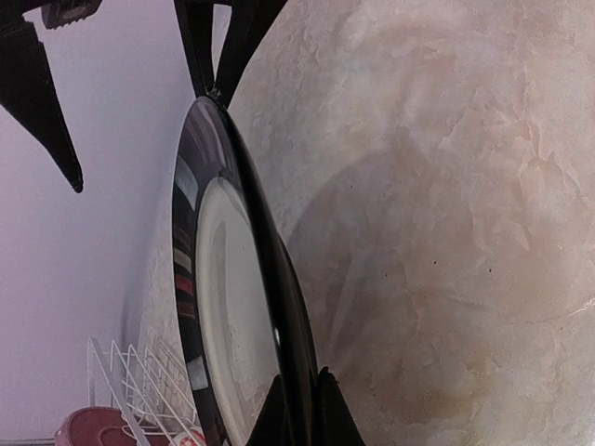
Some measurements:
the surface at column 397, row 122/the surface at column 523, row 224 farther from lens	The surface at column 397, row 122.
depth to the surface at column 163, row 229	51.0 centimeters.
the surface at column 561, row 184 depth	14.8 centimeters.
